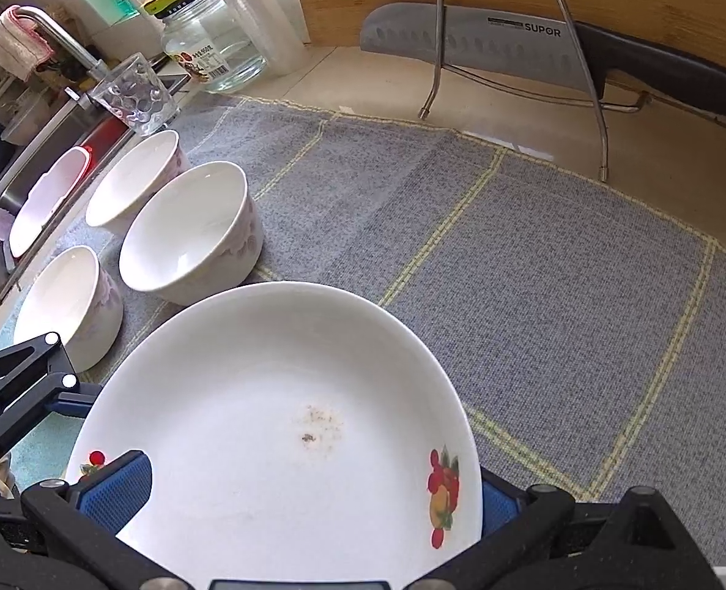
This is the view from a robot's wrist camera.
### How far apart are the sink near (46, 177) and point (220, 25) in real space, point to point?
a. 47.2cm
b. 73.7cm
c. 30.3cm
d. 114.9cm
a. 47.2cm

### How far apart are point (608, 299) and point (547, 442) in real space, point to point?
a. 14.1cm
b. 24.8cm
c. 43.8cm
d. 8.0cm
d. 8.0cm

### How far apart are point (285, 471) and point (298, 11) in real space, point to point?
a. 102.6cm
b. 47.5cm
b. 47.5cm

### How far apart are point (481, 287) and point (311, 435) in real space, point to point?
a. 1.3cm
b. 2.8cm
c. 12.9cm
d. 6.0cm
c. 12.9cm

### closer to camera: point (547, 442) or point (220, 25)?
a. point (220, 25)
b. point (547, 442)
b. point (547, 442)

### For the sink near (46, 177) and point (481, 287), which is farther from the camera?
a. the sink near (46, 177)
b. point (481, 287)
a. the sink near (46, 177)

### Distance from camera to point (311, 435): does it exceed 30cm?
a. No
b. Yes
a. No

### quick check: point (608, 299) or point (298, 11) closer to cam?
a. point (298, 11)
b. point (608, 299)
b. point (608, 299)

